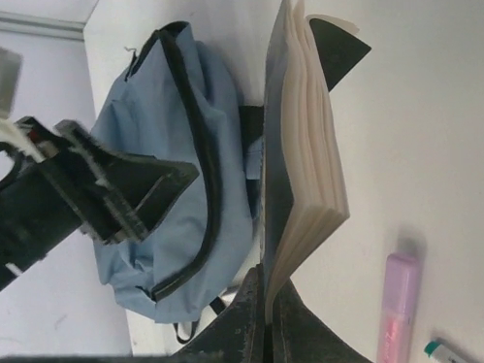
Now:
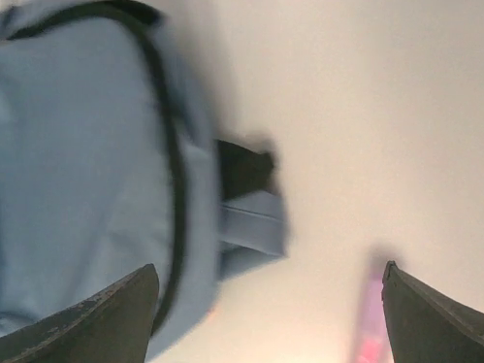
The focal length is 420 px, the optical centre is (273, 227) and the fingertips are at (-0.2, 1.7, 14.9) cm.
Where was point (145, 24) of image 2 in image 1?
[173, 36]
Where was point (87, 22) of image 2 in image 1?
[152, 47]
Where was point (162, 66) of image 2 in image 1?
[184, 62]
